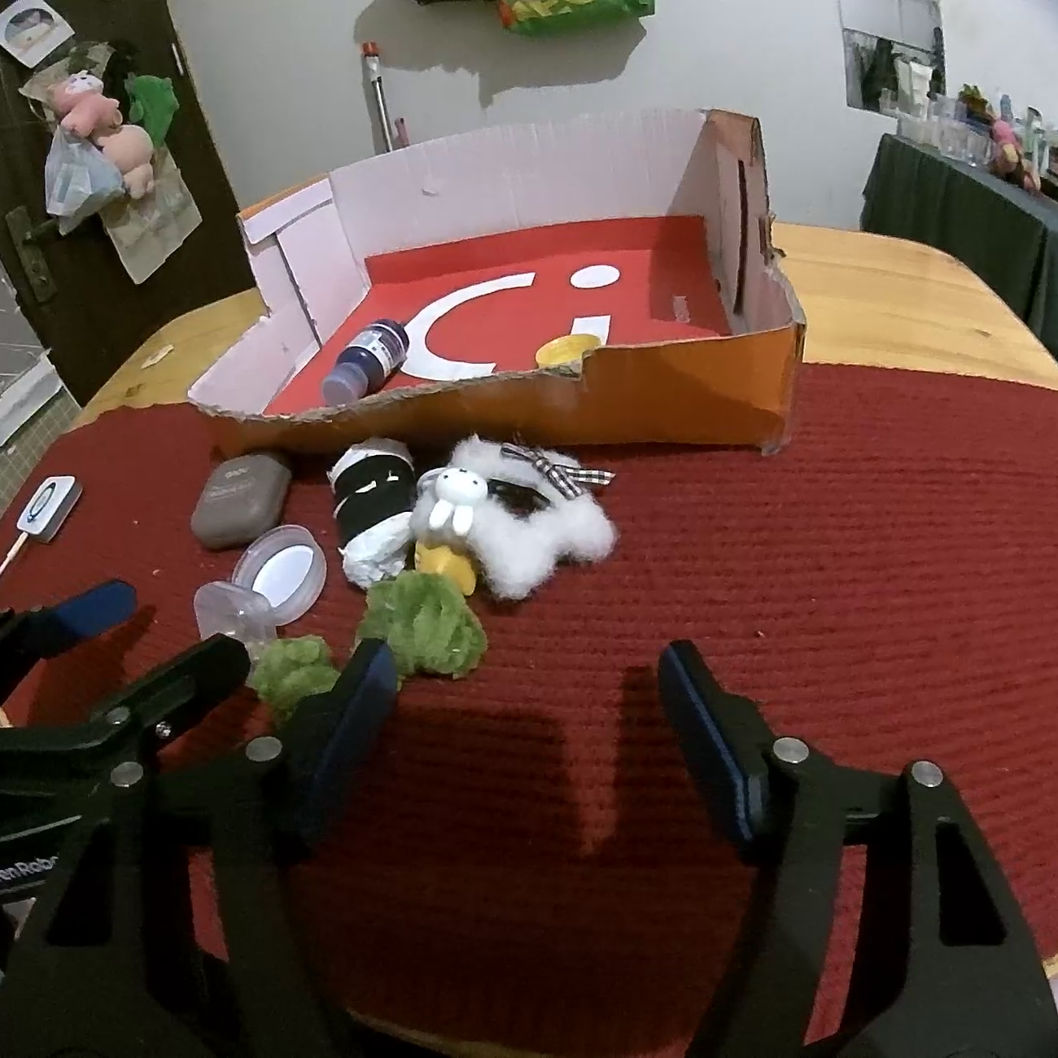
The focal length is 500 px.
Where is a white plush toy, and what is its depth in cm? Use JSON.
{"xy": [511, 504], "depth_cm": 15.6}
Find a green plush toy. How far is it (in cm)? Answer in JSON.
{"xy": [421, 615], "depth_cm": 13.1}
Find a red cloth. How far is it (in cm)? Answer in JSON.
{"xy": [950, 574], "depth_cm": 12.5}
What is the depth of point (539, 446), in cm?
19.2
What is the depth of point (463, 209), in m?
0.31
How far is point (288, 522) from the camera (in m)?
0.20
